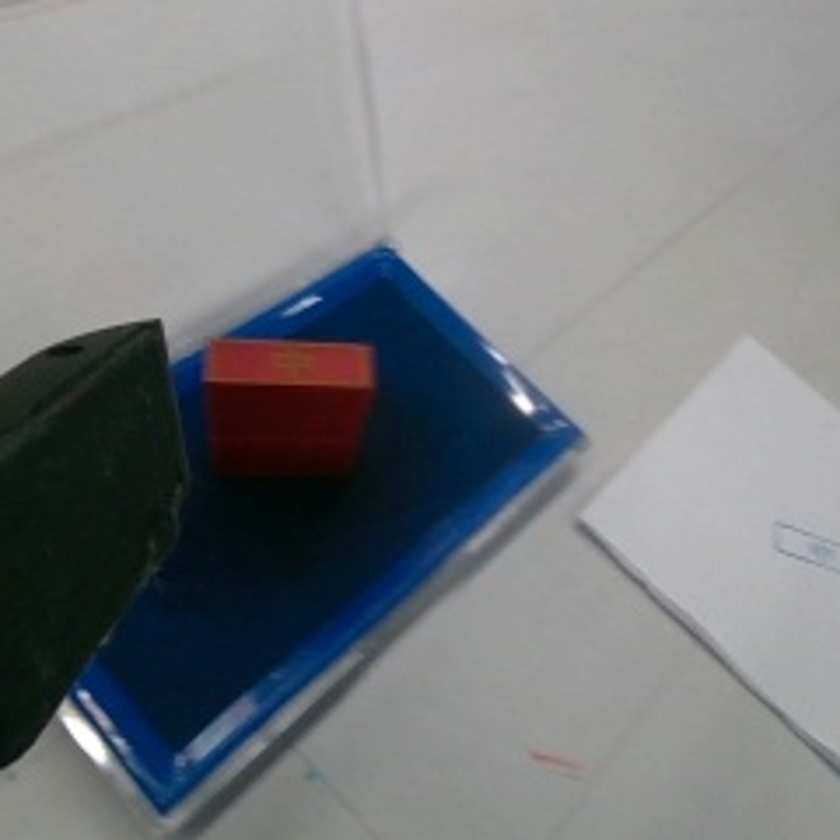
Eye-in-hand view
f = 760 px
For horizontal centring in the image, the red block at x=288, y=390 has to move to the right.
the on-screen vertical direction for getting the blue tray at x=299, y=558 to the red block at x=288, y=390 is up
In this picture, the blue tray at x=299, y=558 is positioned, with respect to the white paper at x=764, y=519, to the left.
